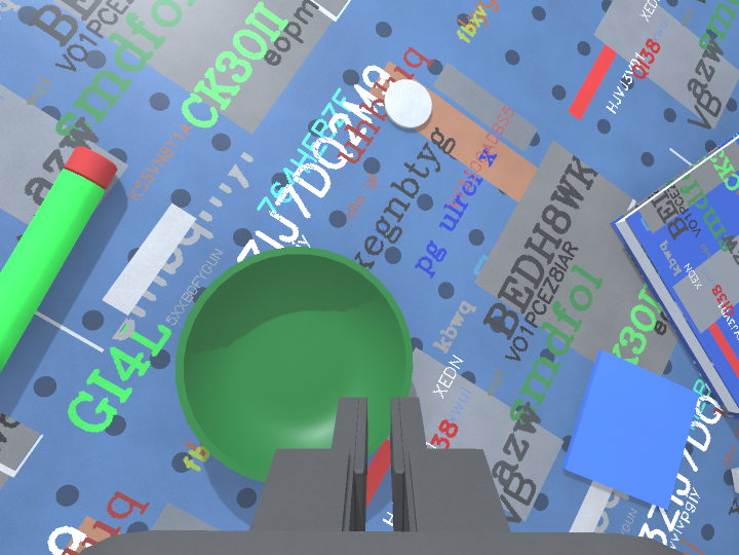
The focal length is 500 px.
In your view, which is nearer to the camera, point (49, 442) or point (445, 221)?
point (49, 442)

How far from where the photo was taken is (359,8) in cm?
24.1

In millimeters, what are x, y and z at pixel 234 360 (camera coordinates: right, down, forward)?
(-57, 35, 209)

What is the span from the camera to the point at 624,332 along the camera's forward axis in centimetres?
25.6

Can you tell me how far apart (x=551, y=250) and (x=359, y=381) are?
118 millimetres

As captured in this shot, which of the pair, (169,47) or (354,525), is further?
(169,47)

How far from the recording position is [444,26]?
0.819ft

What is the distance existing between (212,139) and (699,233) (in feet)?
0.810

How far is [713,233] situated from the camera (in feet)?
0.851

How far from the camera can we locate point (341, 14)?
238 millimetres

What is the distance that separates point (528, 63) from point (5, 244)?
0.256 metres

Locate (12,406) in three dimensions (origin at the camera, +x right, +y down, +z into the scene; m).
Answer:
(-0.139, 0.050, 0.194)

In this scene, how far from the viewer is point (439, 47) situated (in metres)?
0.248

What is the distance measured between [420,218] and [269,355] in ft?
0.310

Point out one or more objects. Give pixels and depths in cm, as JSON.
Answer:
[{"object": "bowl", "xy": [288, 356], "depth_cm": 21.4}, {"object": "tile", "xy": [631, 430], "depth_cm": 24.9}, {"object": "coin", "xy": [407, 104], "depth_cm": 23.9}, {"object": "marker", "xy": [49, 242], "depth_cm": 18.8}]

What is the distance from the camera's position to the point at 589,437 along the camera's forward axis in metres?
0.243

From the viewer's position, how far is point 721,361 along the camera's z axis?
25.3cm

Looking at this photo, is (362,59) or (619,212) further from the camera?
(619,212)
